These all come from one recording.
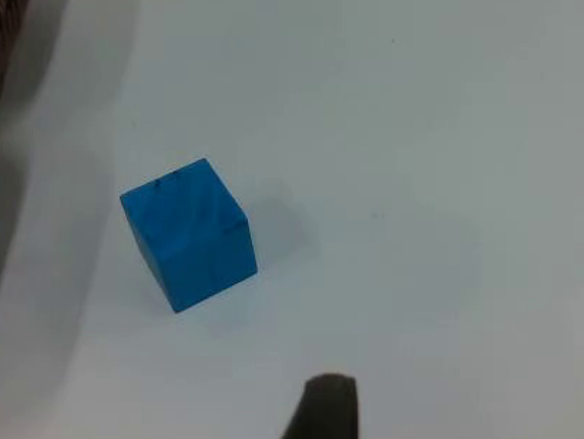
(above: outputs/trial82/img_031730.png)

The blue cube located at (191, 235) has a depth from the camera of 42.7 cm.
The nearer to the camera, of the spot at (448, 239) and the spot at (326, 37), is the spot at (448, 239).
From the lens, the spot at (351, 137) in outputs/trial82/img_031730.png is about 52.5 cm away.
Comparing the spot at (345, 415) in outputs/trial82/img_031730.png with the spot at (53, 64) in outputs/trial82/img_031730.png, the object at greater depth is the spot at (53, 64) in outputs/trial82/img_031730.png.
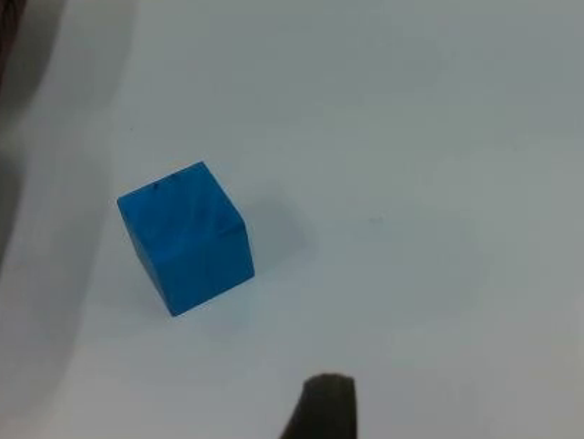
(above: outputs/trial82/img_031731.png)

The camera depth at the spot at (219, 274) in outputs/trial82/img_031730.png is 45.4 cm.
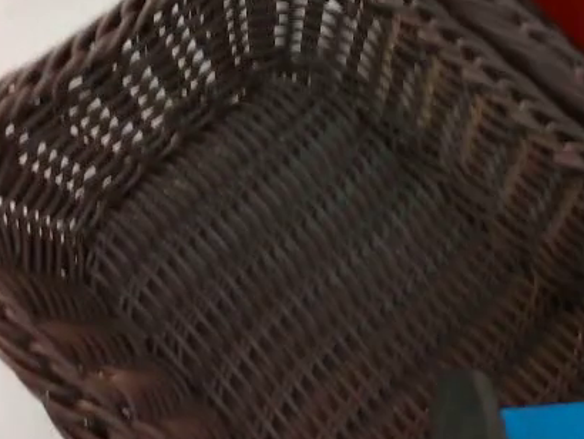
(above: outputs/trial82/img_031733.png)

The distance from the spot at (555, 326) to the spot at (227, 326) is 12.2 cm.
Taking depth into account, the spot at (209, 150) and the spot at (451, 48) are 10.7 cm apart.
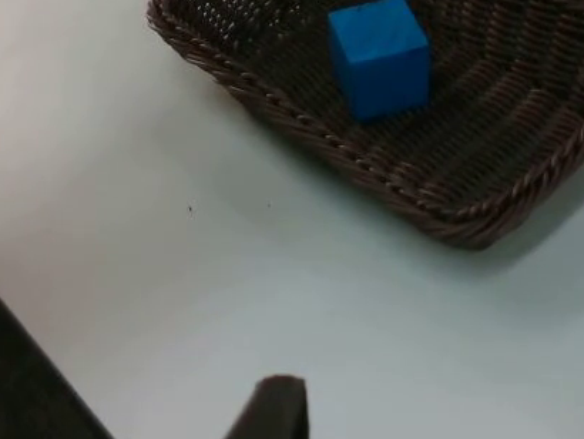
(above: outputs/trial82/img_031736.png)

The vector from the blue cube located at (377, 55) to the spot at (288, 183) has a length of 9.5 cm.
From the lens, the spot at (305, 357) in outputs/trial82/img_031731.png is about 43.7 cm away.
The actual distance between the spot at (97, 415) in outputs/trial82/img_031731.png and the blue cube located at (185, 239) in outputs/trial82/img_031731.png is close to 9.4 cm.
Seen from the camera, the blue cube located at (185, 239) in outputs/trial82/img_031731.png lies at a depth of 42.8 cm.
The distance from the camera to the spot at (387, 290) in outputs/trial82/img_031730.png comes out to 45.6 cm.
